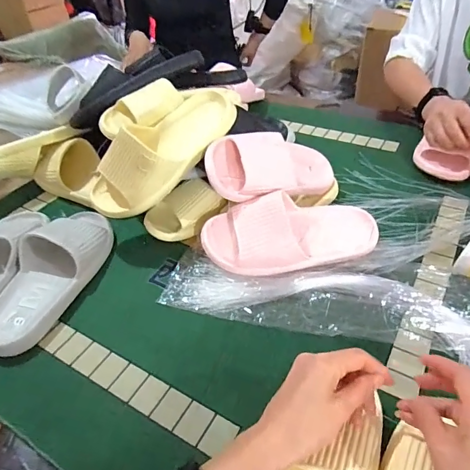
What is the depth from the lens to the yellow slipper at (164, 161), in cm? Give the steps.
Edge pixels: (224, 89), (103, 215)
True size across the view: about 26.0 cm
Apparent size = sqrt((224 - 103)^2 + (215 - 89)^2) = 175 px
Focal length: about 400 px
Depth = focal length * true size / apparent size = 400 * 26.0 / 175 = 59.4 cm
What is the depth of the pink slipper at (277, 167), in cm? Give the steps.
Edge pixels: (206, 174), (329, 162)
True size across the view: about 19.1 cm
Apparent size = sqrt((329 - 206)^2 + (174 - 162)^2) = 124 px
Depth = focal length * true size / apparent size = 400 * 19.1 / 124 = 61.6 cm
